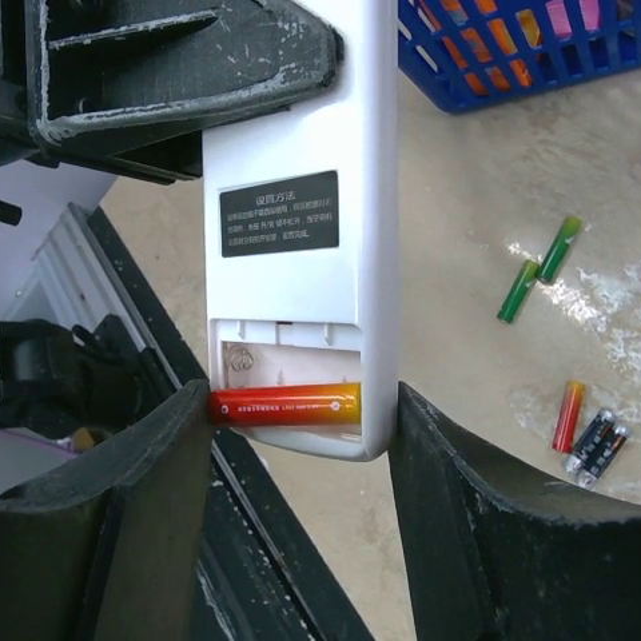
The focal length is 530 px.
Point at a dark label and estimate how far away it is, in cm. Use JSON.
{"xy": [279, 217], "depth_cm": 12.7}
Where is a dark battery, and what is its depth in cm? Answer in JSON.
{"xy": [600, 426], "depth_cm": 30.2}
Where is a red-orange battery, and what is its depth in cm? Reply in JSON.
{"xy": [333, 403], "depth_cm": 12.6}
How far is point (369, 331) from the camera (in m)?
0.12
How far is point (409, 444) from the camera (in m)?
0.11
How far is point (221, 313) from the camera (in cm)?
14.3
